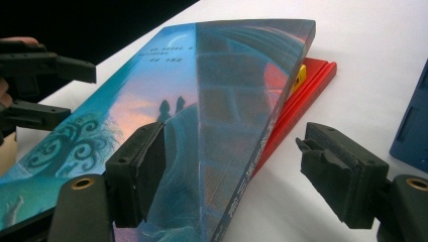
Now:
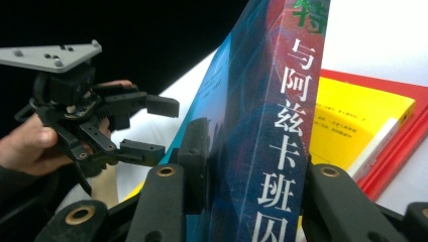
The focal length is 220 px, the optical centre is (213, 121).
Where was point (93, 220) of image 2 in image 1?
on the gripper
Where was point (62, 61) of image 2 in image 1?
out of view
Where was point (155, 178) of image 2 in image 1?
on the gripper
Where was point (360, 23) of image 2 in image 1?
[280, 12]
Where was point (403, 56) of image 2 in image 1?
hidden
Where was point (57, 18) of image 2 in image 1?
out of view
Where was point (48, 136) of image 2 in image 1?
out of view
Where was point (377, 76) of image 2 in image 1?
hidden
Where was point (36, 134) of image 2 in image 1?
out of view
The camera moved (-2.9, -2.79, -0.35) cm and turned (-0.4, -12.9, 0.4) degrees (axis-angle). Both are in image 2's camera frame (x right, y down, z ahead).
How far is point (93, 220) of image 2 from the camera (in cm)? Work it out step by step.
Match in image 1: it moves with the camera, so can't triangulate
Depth ~ 5.3 cm
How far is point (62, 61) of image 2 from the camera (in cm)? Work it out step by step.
Match in image 1: out of view, so can't triangulate
Depth ~ 18.1 cm
